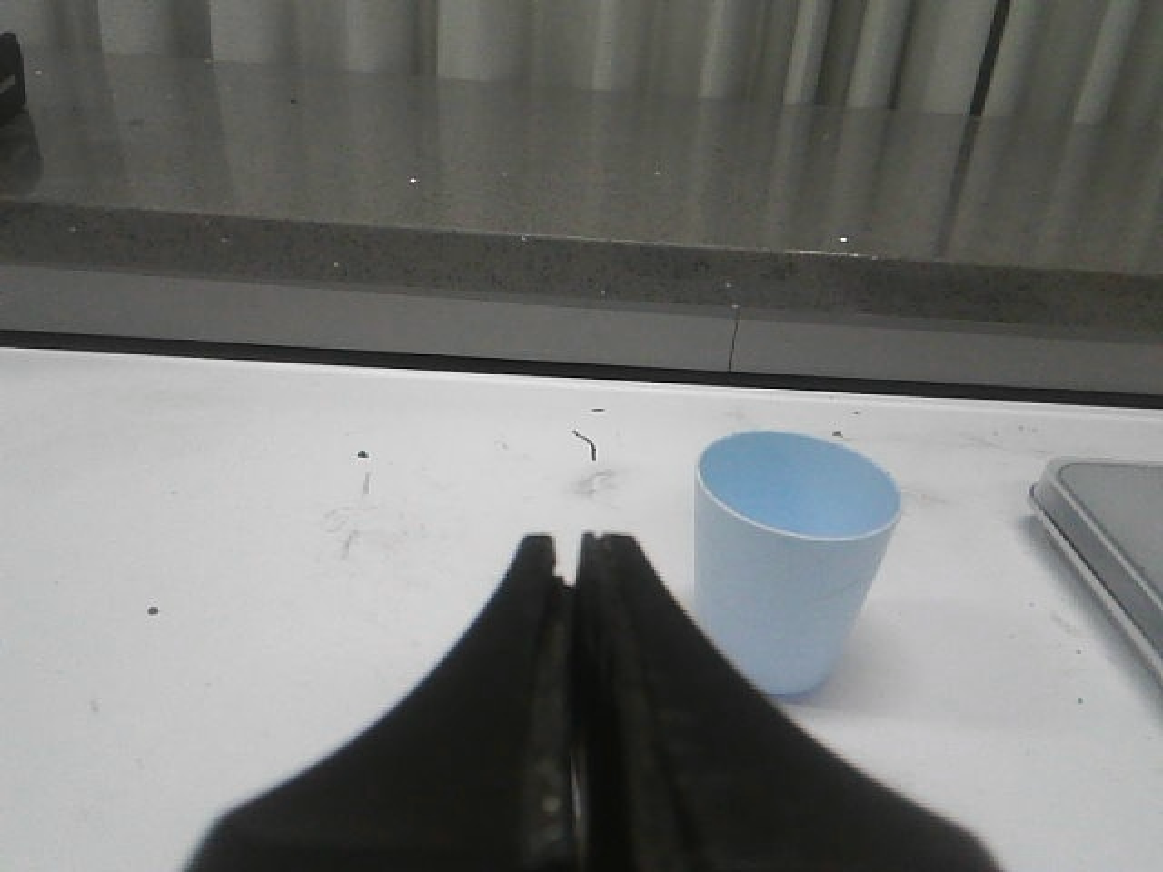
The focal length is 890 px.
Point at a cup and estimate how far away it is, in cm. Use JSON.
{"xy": [796, 513], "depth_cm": 37.1}
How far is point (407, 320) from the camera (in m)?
0.573
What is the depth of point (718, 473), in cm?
35.4
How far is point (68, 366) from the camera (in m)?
0.553
